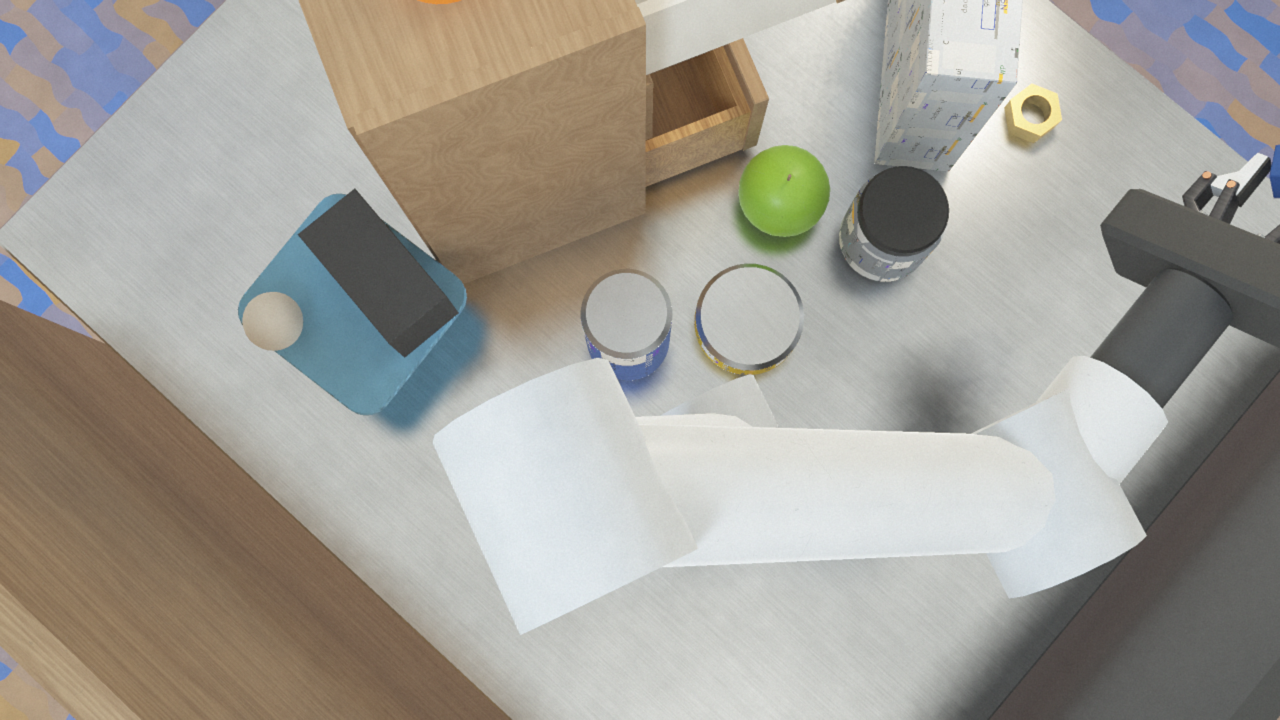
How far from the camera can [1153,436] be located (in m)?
0.718

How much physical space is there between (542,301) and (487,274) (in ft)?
0.163

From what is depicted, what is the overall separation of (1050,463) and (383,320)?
0.475 meters

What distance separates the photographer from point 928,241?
1.022 m

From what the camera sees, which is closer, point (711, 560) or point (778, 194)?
point (711, 560)

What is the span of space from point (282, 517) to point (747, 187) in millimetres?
622

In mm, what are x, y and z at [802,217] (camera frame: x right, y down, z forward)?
(125, -110, 1068)

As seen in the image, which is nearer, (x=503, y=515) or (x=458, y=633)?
(x=503, y=515)

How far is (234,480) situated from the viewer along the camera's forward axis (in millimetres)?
1364

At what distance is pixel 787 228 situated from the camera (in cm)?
107.4

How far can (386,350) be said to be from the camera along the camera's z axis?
102.4 cm

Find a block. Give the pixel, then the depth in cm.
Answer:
(378, 273), 96.6 cm

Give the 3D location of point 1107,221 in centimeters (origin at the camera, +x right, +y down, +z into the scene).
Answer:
(25.9, -7.7, 76.6)

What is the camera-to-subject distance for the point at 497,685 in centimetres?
106.9

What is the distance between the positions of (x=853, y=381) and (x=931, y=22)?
30.1cm

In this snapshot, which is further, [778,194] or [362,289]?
[778,194]

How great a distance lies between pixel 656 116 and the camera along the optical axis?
112.2 cm

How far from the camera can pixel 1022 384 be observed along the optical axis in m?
1.103
